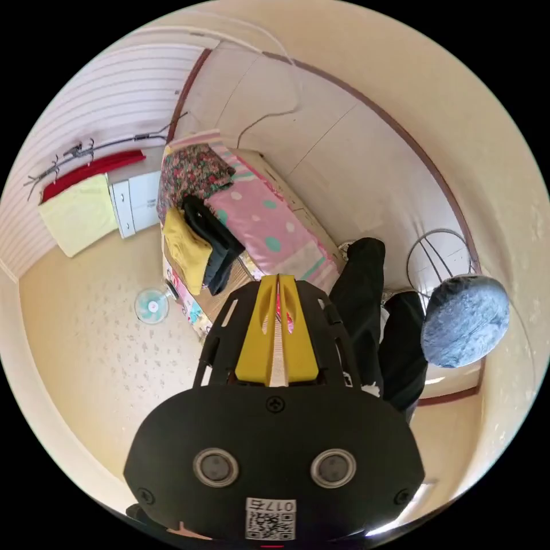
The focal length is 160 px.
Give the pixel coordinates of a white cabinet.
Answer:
(134, 200)

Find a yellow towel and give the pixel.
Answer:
(80, 215)

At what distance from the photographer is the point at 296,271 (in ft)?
2.079

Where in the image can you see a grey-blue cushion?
(464, 329)
